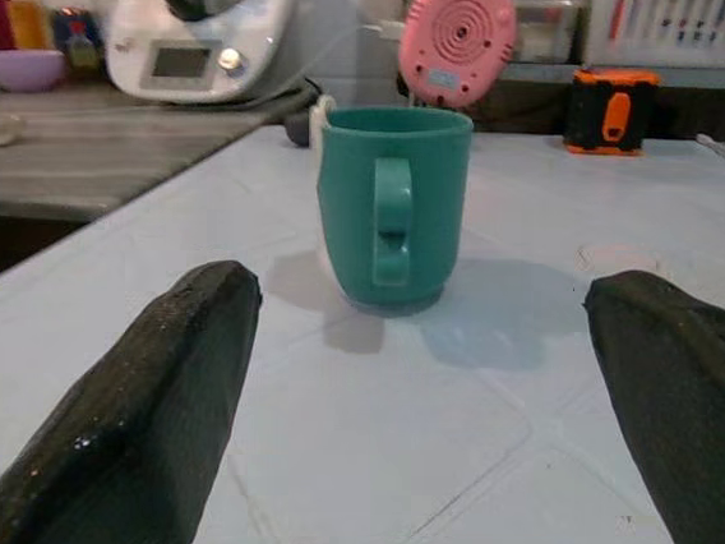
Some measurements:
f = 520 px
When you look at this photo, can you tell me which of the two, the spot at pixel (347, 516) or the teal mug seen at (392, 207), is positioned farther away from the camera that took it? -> The teal mug seen at (392, 207).
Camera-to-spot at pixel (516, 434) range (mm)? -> 199 mm.
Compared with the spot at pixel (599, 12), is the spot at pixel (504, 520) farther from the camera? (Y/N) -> N.
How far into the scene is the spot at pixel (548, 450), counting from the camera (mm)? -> 192 mm.
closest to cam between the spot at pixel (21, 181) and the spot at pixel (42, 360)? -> The spot at pixel (42, 360).
